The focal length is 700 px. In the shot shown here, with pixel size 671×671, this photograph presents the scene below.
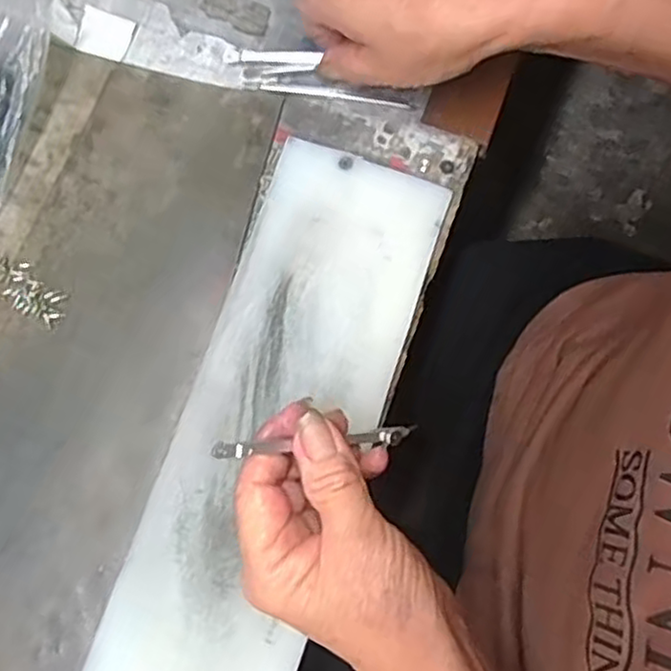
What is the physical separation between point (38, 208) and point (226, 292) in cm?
11.4

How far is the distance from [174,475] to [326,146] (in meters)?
0.19

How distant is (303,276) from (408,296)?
55 millimetres

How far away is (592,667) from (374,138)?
272 mm

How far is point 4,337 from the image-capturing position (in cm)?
36.7

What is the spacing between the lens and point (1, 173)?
0.38 metres

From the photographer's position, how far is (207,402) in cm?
35.1

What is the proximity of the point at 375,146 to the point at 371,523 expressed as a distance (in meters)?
0.21

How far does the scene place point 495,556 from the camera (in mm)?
368

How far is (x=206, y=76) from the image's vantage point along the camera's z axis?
39.5cm

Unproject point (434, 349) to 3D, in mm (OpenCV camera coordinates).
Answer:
(64, 9, 455)

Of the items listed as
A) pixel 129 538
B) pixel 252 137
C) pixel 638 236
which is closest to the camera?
pixel 129 538

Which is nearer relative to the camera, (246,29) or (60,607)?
(60,607)

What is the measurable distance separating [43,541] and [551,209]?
886mm

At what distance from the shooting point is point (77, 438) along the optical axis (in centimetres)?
35.9

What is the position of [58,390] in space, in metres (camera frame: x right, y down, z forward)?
(-0.143, 0.028, 0.363)

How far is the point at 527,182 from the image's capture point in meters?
1.05

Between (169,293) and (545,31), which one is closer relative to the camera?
(545,31)

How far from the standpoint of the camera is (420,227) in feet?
1.19

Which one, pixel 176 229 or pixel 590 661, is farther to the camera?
pixel 176 229

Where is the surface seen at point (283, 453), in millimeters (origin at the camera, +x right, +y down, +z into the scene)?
(-20, 46, 275)

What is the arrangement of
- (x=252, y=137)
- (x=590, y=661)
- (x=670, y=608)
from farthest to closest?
(x=252, y=137)
(x=590, y=661)
(x=670, y=608)

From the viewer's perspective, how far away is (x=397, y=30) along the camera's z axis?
12.77 inches
